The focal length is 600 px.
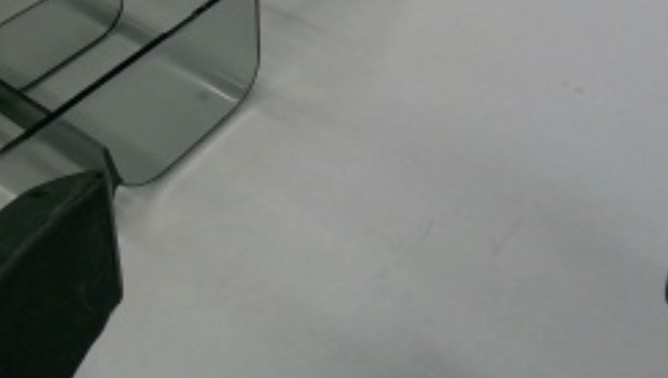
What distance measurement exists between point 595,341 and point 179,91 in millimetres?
122

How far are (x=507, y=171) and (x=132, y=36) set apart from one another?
0.135 m

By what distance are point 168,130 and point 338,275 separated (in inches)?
2.37

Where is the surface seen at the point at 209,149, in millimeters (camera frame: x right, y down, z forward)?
(-37, -12, 178)

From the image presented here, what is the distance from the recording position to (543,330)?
147 mm

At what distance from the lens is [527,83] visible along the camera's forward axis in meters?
0.200

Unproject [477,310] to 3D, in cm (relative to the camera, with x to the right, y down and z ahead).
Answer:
(3.6, 3.0, 15.0)

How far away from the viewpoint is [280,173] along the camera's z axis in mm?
173

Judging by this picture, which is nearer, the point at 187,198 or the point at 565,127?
the point at 187,198

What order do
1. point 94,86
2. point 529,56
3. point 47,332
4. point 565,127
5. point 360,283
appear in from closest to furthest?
1. point 47,332
2. point 94,86
3. point 360,283
4. point 565,127
5. point 529,56

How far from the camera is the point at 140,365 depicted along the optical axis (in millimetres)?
139

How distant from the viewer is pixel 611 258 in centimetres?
16.0

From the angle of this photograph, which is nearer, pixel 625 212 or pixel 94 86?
pixel 94 86

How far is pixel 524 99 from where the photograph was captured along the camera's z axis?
0.196 meters

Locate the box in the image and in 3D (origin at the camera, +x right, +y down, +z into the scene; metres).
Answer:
[171,69], at (-0.041, -0.030, 0.148)

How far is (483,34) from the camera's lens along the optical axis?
0.215 m

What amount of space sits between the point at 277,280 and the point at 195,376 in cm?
3.0

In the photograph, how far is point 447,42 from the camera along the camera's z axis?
0.694 feet
